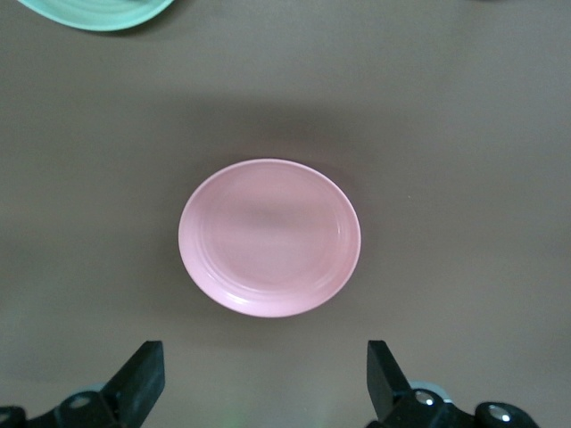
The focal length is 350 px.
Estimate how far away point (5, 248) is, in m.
0.400
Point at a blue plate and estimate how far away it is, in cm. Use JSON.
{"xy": [94, 15], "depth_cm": 28.9}
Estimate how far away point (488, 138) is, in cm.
35.6
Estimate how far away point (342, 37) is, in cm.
31.3
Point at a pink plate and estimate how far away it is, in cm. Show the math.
Pixel: (270, 234)
Opposite edges: (178, 238), (359, 238)
Size in pixels = 359 - 178 = 181 px
Physical size ≈ 19.8 cm
Depth = focal length · physical size / size in pixels = 350 · 19.8 / 181 = 38.3 cm
